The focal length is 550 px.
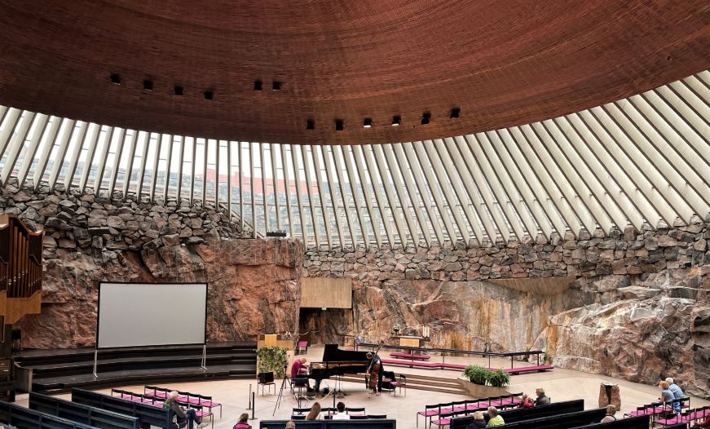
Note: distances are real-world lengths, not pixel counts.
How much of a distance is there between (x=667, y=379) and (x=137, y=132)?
12.6 meters

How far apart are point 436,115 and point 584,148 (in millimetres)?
5733

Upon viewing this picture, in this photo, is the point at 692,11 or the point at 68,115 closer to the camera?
the point at 692,11

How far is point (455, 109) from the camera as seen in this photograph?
8383 millimetres

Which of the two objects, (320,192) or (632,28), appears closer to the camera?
(632,28)

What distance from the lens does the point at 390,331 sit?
19344mm

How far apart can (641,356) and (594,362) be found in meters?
1.35

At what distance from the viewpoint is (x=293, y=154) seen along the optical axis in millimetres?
15672

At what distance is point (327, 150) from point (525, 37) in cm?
950

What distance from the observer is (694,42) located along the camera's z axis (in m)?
6.10

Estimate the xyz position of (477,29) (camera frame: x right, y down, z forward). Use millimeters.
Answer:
(1360, -2054, 6164)

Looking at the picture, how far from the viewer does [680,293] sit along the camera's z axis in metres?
13.5

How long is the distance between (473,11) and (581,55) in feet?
5.25

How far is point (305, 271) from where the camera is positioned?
20.5m

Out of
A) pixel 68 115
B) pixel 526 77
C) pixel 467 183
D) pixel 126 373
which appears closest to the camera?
pixel 526 77

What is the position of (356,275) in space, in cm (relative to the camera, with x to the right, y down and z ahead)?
(6, 221, 2019)

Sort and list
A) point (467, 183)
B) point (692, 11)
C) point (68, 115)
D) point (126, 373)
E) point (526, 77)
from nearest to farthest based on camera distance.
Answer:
point (692, 11) → point (526, 77) → point (68, 115) → point (126, 373) → point (467, 183)

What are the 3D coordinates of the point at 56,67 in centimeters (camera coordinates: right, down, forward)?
(-381, -188, 707)

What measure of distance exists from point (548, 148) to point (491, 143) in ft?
4.24

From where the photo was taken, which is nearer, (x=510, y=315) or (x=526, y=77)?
(x=526, y=77)

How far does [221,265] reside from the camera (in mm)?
17078

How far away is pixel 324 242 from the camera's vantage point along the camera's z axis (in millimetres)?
20469

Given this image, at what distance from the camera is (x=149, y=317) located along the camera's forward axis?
13.7 m
